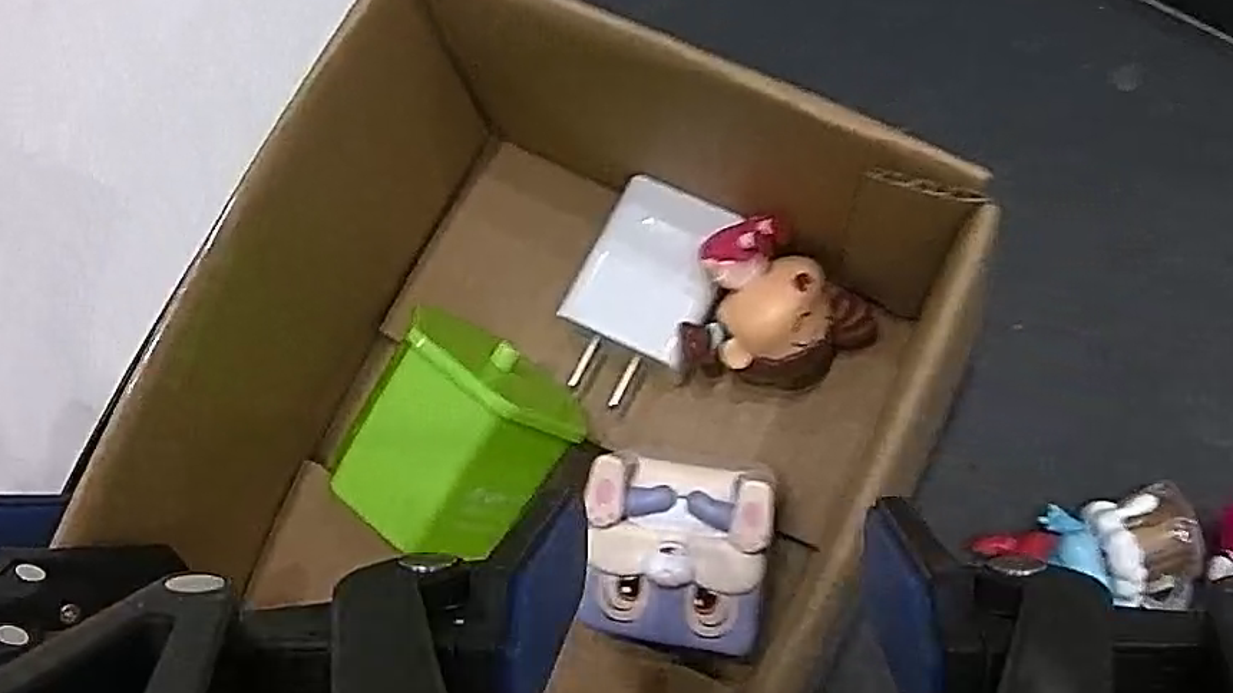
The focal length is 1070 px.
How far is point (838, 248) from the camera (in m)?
0.28
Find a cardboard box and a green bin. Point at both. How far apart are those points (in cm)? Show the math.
Cardboard box: pixel (473, 118), depth ~ 31.4 cm
Green bin: pixel (458, 436), depth ~ 25.1 cm
Gap in the image plane ~ 8.6 cm
Depth gap = 31.4 - 25.1 = 6.3 cm
Total distance = sqrt(gap in the image plane**2 + depth gap**2) = sqrt(8.6**2 + 6.3**2) = 10.7 cm
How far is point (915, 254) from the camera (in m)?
0.26
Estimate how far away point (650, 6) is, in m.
0.35
